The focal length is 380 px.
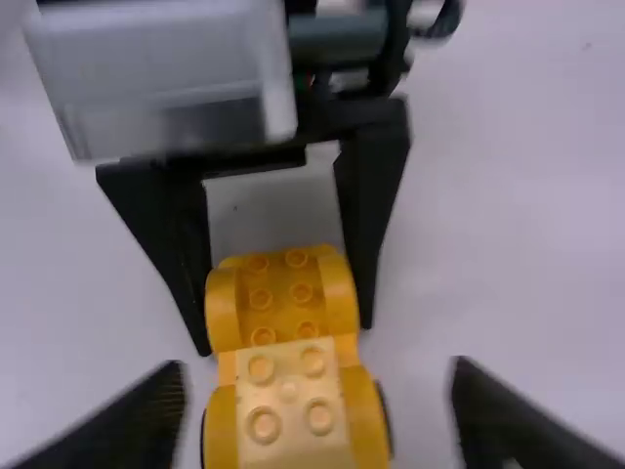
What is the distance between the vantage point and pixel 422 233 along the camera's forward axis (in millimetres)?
192

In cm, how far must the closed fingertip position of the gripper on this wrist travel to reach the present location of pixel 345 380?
3.2

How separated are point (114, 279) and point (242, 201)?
0.074m

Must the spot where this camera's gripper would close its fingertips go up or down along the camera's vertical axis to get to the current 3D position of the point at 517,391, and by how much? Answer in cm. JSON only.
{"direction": "down", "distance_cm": 2.5}

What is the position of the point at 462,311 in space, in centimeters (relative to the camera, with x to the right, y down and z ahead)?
(6.5, 3.2, 16.8)

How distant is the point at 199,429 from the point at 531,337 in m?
0.140

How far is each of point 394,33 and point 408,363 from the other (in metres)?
0.120

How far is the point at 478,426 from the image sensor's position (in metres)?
0.076

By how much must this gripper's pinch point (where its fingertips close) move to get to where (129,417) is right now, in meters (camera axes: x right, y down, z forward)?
(-0.033, -0.004, -0.029)

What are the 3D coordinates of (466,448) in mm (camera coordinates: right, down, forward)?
(33, 46, 82)

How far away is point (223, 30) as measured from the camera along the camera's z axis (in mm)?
61

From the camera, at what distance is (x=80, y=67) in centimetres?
6.2

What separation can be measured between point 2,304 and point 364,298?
0.549ft

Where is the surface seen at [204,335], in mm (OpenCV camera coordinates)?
(-42, 37, 146)

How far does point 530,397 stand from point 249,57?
0.156 m

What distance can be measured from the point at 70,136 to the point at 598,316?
0.200m

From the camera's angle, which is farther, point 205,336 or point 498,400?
point 205,336

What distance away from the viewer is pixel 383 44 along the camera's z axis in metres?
0.112

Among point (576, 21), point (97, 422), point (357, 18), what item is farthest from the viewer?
point (576, 21)

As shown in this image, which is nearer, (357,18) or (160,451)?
(160,451)

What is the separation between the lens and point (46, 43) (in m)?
0.061

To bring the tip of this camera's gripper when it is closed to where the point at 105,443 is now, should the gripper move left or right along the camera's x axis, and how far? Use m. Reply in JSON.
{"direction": "left", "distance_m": 0.033}

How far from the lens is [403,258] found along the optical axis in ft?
0.602

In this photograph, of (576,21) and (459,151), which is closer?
(459,151)

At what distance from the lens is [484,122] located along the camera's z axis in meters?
0.237

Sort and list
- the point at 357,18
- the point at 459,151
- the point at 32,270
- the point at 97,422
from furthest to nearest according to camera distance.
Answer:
the point at 459,151 → the point at 32,270 → the point at 357,18 → the point at 97,422

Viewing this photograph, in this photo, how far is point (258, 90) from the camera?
0.066 metres
